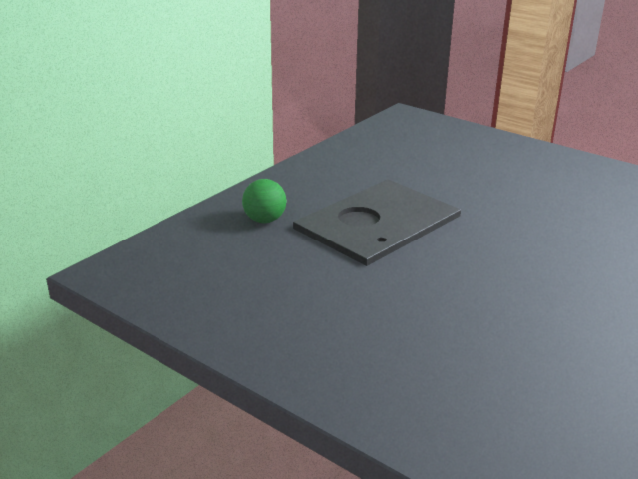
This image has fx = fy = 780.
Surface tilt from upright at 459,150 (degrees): 90
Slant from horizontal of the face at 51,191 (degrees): 90
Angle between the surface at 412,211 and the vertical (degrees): 90
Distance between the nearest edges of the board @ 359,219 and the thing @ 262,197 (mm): 17
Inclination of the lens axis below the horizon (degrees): 30
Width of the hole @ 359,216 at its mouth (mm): 52
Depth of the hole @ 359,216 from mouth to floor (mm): 7
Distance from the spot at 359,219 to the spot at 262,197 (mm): 126
